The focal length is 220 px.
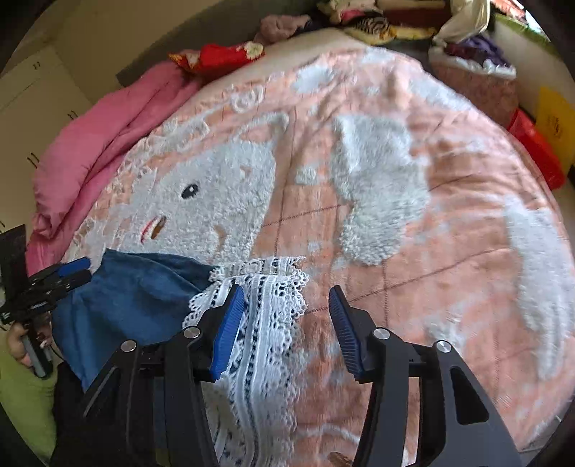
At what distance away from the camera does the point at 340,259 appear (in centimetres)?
14.9

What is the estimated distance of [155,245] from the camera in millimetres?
235

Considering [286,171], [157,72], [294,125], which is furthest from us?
[157,72]

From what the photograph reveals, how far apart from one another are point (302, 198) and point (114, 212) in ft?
1.384

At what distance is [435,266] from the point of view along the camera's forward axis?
0.119m

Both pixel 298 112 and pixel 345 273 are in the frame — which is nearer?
pixel 345 273

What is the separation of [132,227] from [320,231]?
0.983 feet

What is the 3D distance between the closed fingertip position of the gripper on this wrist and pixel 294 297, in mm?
9

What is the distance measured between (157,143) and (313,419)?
63.6 centimetres

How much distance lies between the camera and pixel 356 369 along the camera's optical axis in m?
0.065

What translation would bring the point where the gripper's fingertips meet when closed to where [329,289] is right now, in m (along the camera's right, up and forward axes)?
(0.028, 0.002, 0.012)

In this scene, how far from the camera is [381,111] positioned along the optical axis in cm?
20.8

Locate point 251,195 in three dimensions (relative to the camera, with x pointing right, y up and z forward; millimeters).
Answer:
(-33, 40, 210)

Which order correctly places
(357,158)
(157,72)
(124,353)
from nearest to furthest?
(124,353), (357,158), (157,72)

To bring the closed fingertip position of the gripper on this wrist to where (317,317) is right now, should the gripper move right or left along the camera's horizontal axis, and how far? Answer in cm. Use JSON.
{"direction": "right", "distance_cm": 2.0}

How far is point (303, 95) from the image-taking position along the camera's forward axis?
317 mm

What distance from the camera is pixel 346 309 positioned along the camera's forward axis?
0.302ft

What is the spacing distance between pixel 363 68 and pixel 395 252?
39.4 cm

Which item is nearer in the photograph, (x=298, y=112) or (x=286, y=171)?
(x=286, y=171)

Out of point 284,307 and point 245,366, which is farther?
point 284,307

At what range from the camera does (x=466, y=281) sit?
0.105m

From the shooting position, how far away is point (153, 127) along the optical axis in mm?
677

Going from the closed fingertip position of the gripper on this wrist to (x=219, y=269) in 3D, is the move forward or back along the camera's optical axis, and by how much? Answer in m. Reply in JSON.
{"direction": "forward", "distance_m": 0.036}

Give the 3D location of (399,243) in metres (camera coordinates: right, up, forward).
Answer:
(0.079, -0.005, 0.138)

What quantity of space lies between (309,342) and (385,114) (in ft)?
0.776

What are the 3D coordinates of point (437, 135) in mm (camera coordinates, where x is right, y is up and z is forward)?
(151, 99, 163)

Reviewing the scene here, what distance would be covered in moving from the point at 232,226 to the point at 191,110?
503 millimetres
